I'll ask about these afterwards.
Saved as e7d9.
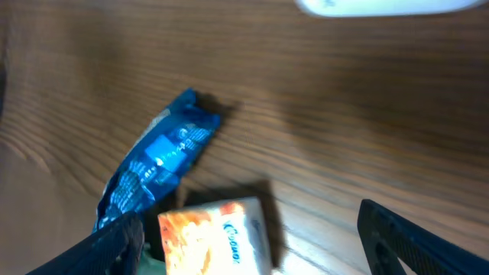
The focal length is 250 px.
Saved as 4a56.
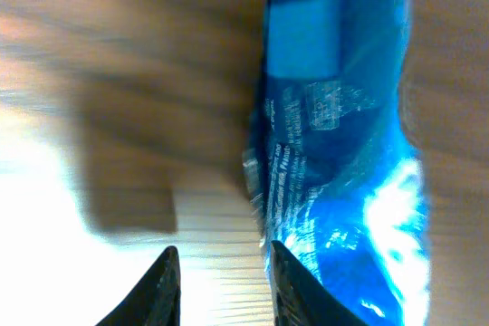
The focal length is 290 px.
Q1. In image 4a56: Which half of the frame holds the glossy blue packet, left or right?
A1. Right

